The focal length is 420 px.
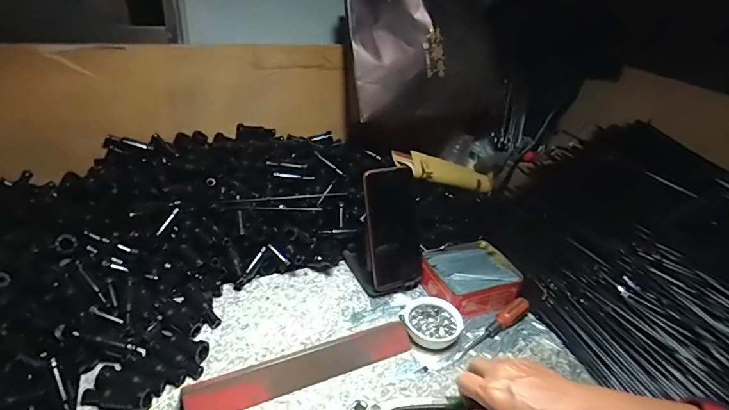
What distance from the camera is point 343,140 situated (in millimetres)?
852

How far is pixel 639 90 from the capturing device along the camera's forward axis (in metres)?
0.797

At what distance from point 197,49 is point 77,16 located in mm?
322

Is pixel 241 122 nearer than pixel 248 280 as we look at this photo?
No

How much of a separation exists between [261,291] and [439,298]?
0.253 m

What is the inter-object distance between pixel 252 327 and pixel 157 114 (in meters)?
0.391

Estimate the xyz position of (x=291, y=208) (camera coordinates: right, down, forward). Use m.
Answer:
(-0.112, 0.005, 0.651)

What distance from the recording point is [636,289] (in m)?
0.592

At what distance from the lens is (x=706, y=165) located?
2.216ft

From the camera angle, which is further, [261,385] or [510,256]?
[510,256]

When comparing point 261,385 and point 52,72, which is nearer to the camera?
point 261,385

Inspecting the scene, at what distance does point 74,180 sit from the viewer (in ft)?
2.143

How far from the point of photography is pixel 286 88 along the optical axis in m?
0.771

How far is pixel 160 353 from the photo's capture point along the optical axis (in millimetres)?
481

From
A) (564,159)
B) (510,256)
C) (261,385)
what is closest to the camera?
(261,385)

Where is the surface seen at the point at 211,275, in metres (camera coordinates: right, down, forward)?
(-0.216, 0.100, 0.599)

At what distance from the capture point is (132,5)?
0.732 metres

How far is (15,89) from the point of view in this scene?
0.609 meters

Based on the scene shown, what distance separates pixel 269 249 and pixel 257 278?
0.152ft

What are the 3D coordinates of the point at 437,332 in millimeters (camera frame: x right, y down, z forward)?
(95, 166, 555)

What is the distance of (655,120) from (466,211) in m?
0.444

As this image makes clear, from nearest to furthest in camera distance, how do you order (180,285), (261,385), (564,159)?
(261,385) → (180,285) → (564,159)

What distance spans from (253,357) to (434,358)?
221mm
